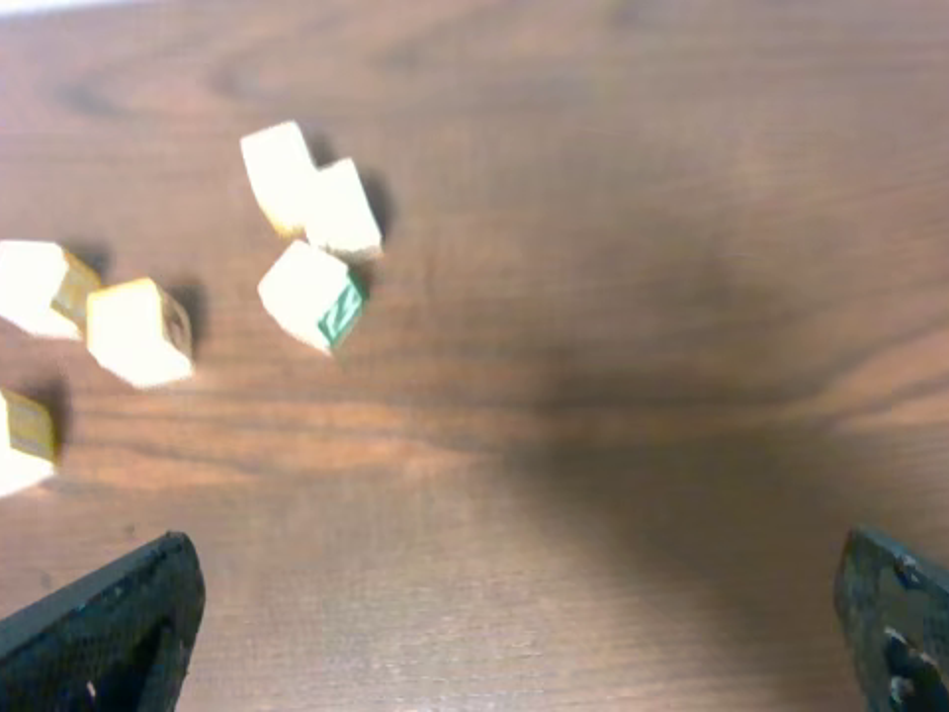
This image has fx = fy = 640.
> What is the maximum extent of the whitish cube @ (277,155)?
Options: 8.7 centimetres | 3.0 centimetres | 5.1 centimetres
5.1 centimetres
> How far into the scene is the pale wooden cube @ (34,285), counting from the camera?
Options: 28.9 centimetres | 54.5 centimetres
28.9 centimetres
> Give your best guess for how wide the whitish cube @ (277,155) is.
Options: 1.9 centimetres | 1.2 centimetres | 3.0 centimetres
3.0 centimetres
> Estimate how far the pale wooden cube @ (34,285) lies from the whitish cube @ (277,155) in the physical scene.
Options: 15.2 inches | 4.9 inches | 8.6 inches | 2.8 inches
4.9 inches
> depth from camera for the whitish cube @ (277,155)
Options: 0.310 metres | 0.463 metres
0.310 metres
